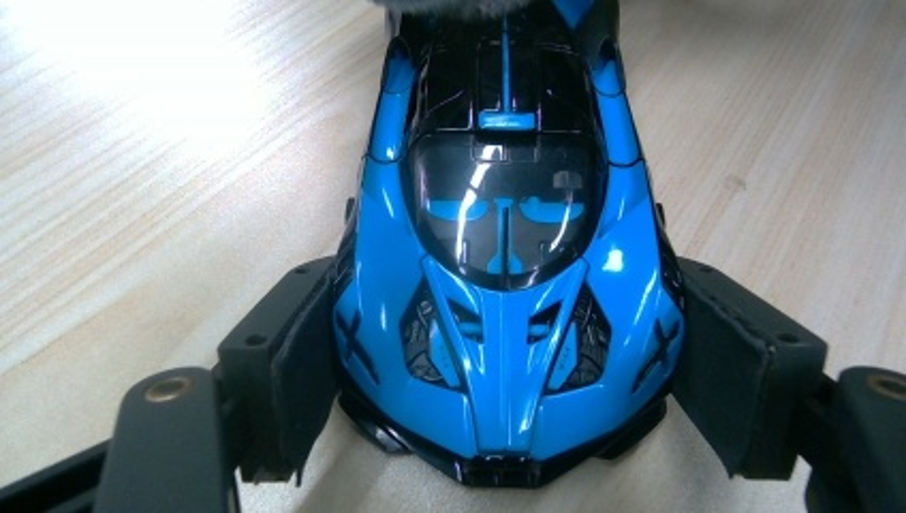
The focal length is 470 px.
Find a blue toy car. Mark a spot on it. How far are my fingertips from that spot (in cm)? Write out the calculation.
Where the fingertips would meet: at (492, 287), depth ≈ 11.4 cm
Blue toy car: at (507, 283), depth ≈ 8.0 cm
Forward = object depth - fingertip depth = 8.0 - 11.4 = -3.4 cm
Right of the fingertips ≈ 0.0 cm
Down from the fingertips ≈ -0.3 cm
Distance = √(forward² + right² + down²) = √((-3.4)² + 0.0² + (-0.3)²) = 3.4 cm
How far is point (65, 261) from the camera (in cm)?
11.9
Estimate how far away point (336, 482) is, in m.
0.09
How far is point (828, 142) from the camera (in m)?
0.14
